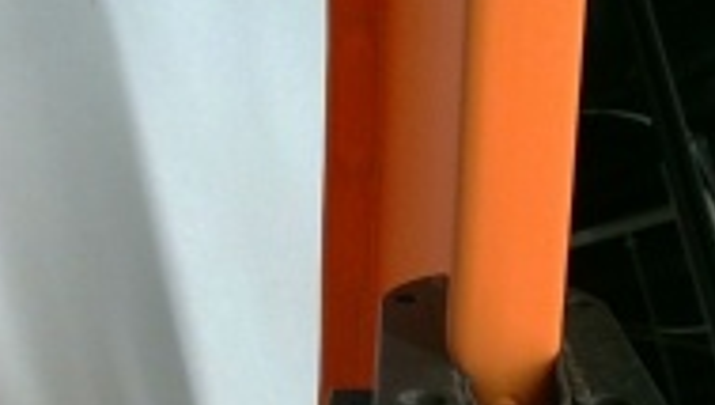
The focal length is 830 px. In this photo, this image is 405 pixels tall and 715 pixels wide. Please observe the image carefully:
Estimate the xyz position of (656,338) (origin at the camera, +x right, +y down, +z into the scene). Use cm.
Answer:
(57.0, 25.9, 151.7)

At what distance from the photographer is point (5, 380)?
0.531ft

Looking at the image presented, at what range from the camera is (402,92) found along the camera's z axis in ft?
0.40

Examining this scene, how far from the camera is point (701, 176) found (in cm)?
101.0

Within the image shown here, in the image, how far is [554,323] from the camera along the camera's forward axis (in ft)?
0.25

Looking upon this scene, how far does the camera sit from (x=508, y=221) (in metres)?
0.08

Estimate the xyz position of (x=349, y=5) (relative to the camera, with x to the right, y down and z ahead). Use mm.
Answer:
(-1, -29, 126)

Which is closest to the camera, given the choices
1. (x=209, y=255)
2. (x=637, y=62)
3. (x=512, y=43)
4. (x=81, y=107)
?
(x=512, y=43)

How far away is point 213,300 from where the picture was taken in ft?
0.74

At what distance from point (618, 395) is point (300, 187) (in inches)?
8.76

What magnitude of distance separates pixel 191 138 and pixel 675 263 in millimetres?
1406

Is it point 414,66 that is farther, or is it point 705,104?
point 705,104

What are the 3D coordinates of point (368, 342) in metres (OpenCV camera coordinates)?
(0.002, 0.023, 0.135)

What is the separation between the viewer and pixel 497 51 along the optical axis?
0.07 m

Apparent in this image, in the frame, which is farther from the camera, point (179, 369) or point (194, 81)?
point (194, 81)

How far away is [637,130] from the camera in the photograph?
4.654ft

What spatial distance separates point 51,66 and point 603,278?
1.48 m

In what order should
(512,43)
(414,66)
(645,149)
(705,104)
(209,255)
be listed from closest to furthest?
1. (512,43)
2. (414,66)
3. (209,255)
4. (705,104)
5. (645,149)

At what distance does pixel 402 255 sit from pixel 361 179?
0.01 meters

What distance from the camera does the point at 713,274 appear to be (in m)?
0.99

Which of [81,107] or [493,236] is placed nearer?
[493,236]

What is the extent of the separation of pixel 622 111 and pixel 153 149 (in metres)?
1.24

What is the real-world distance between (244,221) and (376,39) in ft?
0.45
